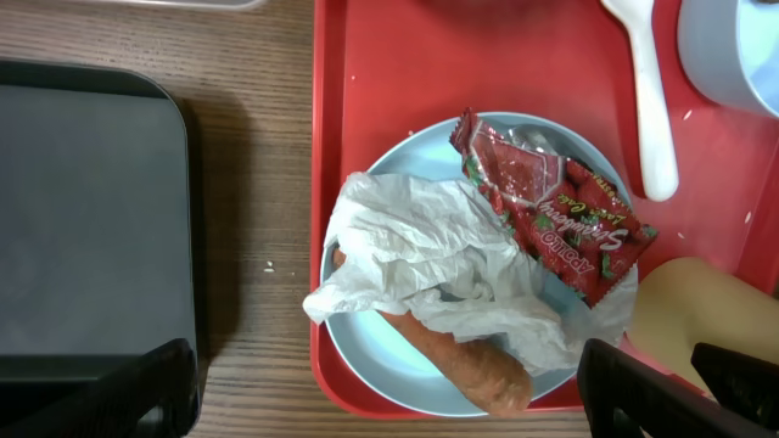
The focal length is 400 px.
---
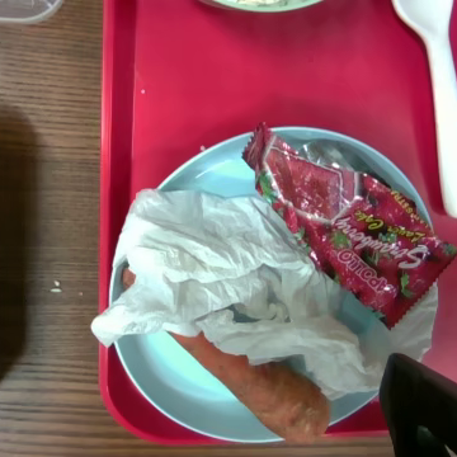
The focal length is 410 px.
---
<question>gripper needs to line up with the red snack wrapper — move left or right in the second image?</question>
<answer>right</answer>
